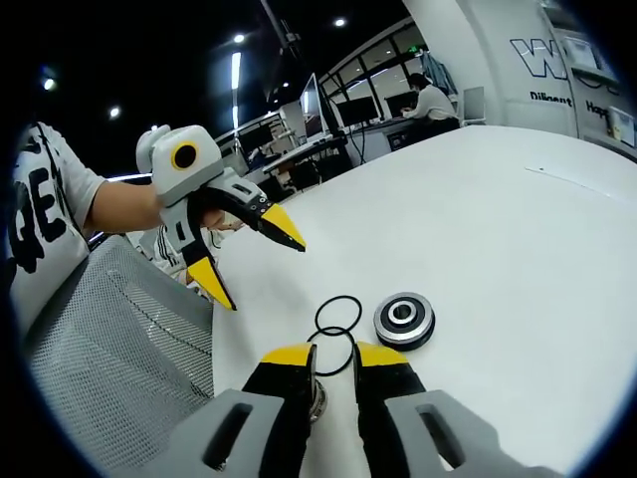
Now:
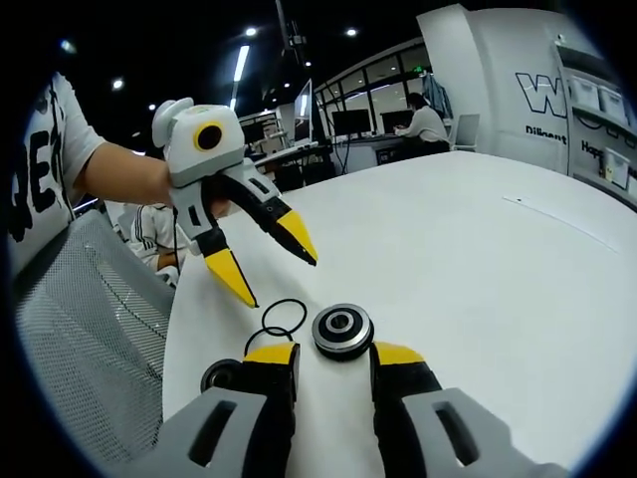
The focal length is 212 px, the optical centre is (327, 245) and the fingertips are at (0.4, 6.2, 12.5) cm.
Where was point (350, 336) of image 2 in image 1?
[414, 325]
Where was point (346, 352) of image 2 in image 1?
[411, 343]
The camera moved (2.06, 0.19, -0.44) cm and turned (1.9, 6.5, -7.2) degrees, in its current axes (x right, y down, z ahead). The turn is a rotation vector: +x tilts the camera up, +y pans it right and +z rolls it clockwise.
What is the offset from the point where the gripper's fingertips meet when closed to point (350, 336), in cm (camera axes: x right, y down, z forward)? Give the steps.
Match in image 1: (414, 325)
Lens distortion: too large to triangulate
Depth by eye: about 13.1 cm
Right of the camera: about 1.5 cm
Down from the camera: about 6.0 cm
Offset = (right, down, depth) - fingertips = (1.5, 6.0, 13.1) - (0.4, 6.2, 12.5) = (1.1, -0.2, 0.6) cm
Between the fingers? maybe
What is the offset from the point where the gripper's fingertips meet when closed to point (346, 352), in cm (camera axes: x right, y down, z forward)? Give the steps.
Match in image 1: (411, 343)
Lens distortion: too large to triangulate
Depth by eye: about 12.6 cm
Right of the camera: about 1.2 cm
Down from the camera: about 7.0 cm
Offset = (right, down, depth) - fingertips = (1.2, 7.0, 12.6) - (0.4, 6.2, 12.5) = (0.8, 0.8, 0.1) cm
Between the fingers? yes
